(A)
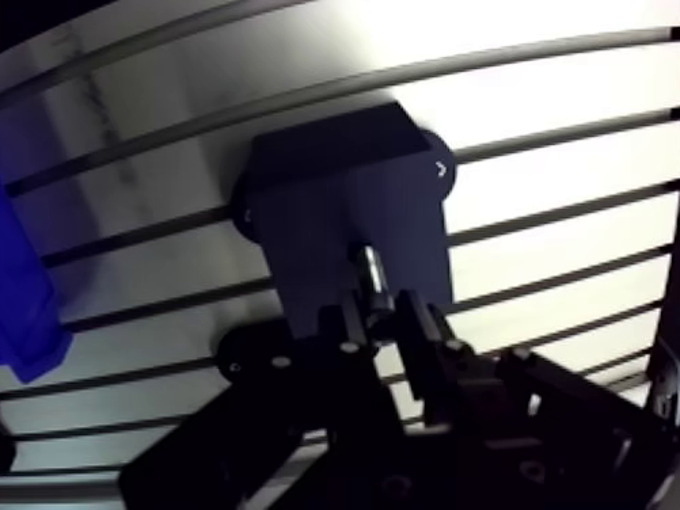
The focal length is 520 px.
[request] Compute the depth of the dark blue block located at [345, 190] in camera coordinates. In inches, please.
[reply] Roughly 8 inches.
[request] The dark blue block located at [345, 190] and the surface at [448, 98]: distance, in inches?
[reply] Roughly 4 inches.
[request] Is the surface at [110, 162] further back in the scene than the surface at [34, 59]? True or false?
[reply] True.
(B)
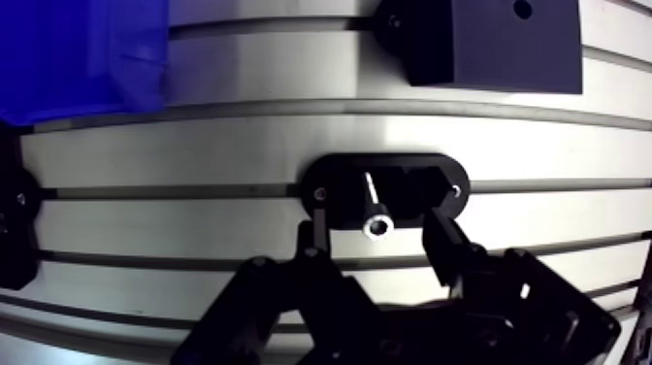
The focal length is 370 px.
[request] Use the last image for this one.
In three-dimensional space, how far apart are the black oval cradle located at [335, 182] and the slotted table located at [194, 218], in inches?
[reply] Roughly 4 inches.
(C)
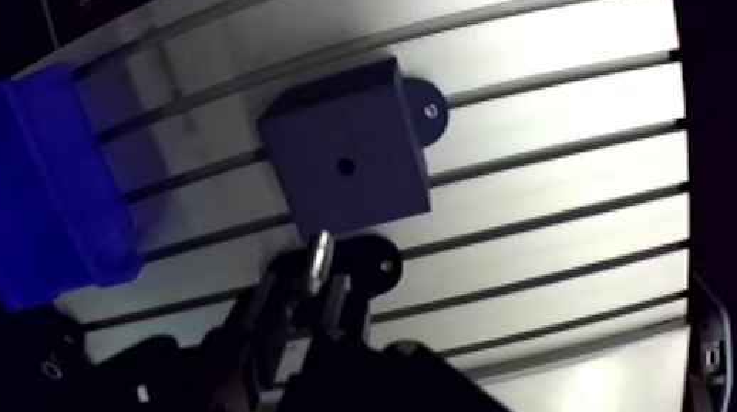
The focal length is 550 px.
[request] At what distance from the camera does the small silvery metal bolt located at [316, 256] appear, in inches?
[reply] Roughly 8 inches.
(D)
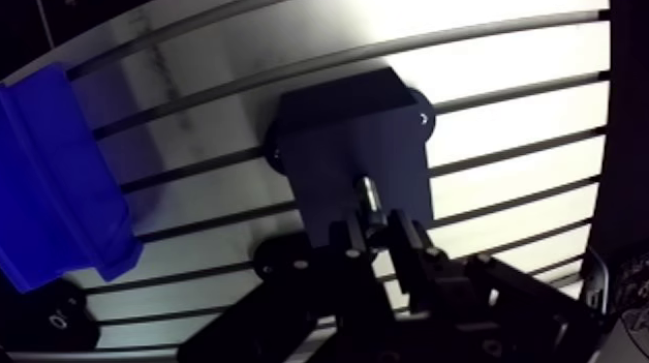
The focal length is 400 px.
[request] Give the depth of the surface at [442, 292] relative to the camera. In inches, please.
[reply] Roughly 4 inches.
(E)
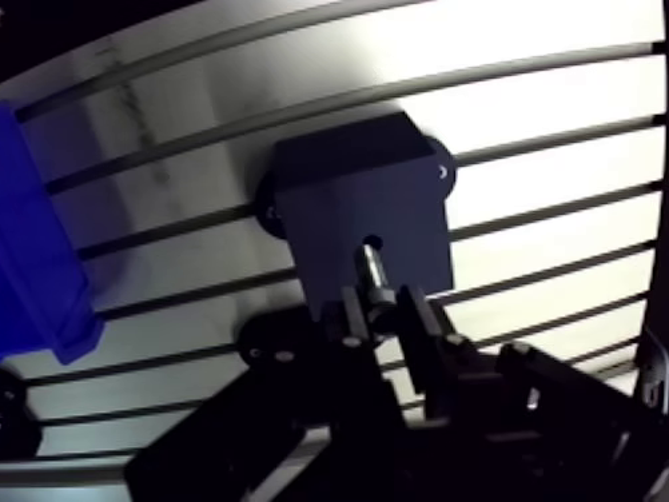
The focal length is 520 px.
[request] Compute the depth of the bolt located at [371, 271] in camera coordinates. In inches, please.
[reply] Roughly 8 inches.
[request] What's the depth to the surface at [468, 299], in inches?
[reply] Roughly 14 inches.
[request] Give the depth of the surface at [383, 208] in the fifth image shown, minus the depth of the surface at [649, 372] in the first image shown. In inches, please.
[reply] -6 inches.
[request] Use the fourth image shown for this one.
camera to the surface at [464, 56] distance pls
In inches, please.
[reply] Roughly 10 inches.
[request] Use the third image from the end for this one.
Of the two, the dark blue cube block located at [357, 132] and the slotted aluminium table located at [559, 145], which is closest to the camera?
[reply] The dark blue cube block.
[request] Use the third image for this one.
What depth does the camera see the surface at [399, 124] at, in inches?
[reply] Roughly 11 inches.
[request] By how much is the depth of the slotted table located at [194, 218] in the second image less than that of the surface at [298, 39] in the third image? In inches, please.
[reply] 4 inches.
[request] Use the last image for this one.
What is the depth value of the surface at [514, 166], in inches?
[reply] Roughly 12 inches.
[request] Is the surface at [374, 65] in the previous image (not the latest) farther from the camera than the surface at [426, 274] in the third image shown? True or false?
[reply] False.
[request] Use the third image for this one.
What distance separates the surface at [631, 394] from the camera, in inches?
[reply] Roughly 17 inches.
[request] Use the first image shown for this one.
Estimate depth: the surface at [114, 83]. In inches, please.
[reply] Roughly 9 inches.
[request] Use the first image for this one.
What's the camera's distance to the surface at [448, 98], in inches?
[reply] Roughly 10 inches.
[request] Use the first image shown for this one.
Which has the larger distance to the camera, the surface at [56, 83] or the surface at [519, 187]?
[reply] The surface at [519, 187].
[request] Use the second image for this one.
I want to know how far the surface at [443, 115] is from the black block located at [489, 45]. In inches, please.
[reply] Roughly 3 inches.
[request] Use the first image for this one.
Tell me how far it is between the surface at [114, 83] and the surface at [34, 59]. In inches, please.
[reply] Roughly 2 inches.
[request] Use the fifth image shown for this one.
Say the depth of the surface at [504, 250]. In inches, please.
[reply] Roughly 13 inches.
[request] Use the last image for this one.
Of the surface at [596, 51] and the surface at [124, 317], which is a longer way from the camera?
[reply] The surface at [124, 317].
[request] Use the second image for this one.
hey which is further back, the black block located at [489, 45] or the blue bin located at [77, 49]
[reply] The blue bin.
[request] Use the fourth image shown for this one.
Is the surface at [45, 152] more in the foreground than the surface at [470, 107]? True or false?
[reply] True.
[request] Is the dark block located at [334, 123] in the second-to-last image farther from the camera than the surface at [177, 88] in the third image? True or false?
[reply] False.
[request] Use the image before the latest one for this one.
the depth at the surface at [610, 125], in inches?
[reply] Roughly 11 inches.
